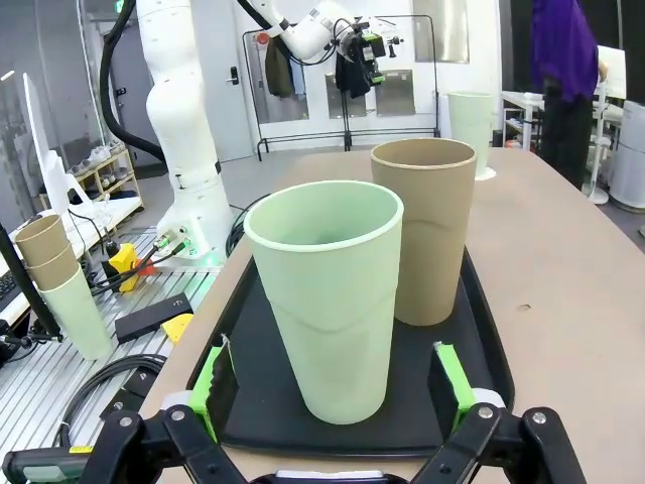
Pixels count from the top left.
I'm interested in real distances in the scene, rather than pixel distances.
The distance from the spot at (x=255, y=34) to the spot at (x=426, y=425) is 4.04 m.
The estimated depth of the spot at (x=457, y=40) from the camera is 3.39 m.
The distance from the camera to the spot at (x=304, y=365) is 0.22 m.
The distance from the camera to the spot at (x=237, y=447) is 0.24 m.
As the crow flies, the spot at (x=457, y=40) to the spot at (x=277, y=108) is 2.14 m.
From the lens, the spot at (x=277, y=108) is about 3.75 m away.
